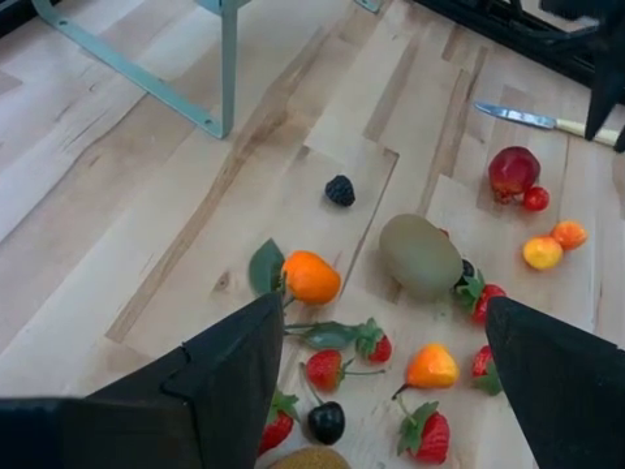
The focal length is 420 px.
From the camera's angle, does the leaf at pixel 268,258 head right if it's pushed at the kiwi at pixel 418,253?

Yes

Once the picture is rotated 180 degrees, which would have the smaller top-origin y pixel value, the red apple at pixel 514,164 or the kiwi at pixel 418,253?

The kiwi

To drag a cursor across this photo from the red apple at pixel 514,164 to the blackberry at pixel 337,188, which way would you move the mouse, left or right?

Left

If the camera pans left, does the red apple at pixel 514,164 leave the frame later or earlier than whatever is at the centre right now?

Earlier

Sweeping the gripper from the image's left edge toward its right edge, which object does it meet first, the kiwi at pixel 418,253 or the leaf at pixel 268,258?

The leaf

